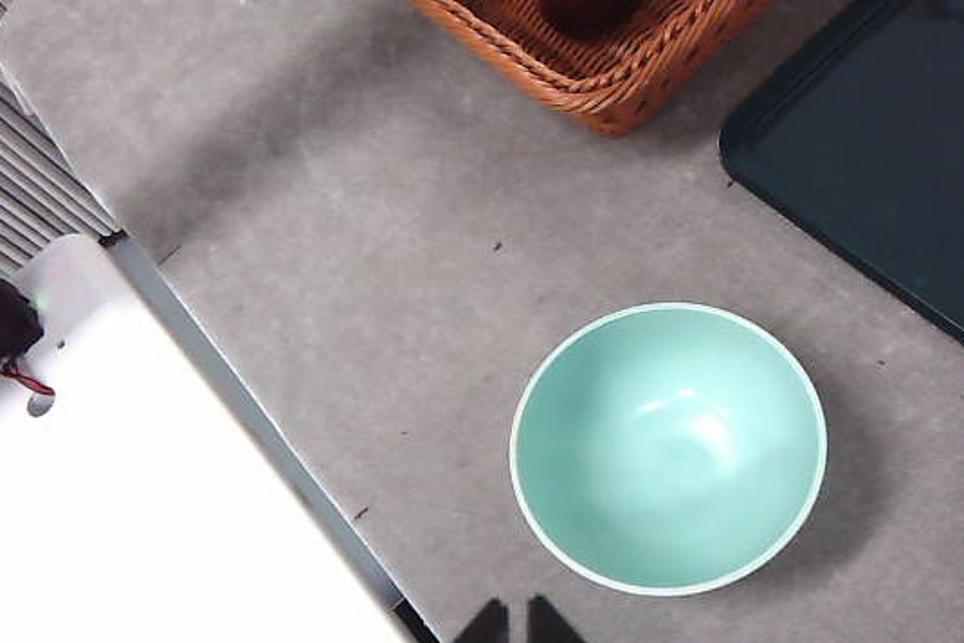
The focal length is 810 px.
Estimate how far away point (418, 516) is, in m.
0.39
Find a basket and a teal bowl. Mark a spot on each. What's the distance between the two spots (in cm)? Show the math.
Basket: pixel (613, 80), depth ≈ 37.1 cm
Teal bowl: pixel (669, 436), depth ≈ 36.8 cm
Offset across the image ≈ 16.4 cm
Depth offset = 37.1 - 36.8 = 0.3 cm
Total distance = √(offset across the image² + depth offset²) = √(16.4² + 0.3²) = 16.4 cm
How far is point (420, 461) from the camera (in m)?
0.40
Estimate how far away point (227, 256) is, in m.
0.49
